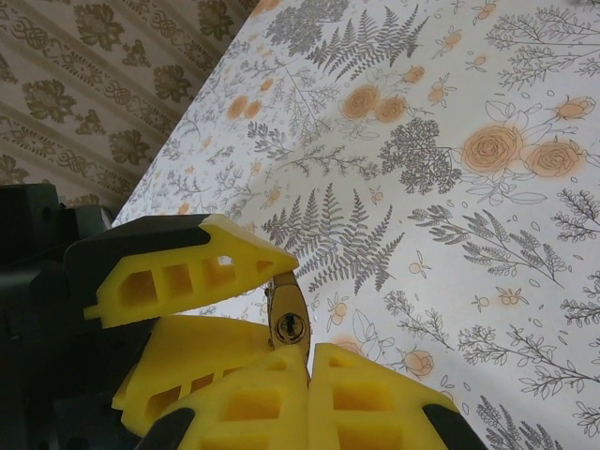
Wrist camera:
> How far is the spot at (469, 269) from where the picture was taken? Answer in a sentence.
Looking through the camera, the spot at (469, 269) is about 24.4 centimeters away.
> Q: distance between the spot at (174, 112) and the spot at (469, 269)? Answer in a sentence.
A string stretched from the spot at (174, 112) to the spot at (469, 269) would measure 62.0 centimeters.
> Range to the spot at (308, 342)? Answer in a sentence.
The camera sees the spot at (308, 342) at a depth of 11.7 centimeters.
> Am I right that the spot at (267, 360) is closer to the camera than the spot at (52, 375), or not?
yes
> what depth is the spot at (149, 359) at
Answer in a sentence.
The camera depth at the spot at (149, 359) is 12.1 centimeters.
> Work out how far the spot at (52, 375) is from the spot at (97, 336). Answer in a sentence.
The estimated distance from the spot at (97, 336) to the spot at (52, 375) is 3.1 centimeters.
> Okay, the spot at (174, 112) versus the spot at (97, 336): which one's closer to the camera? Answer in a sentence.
Between the spot at (174, 112) and the spot at (97, 336), the one closer to the camera is the spot at (97, 336).
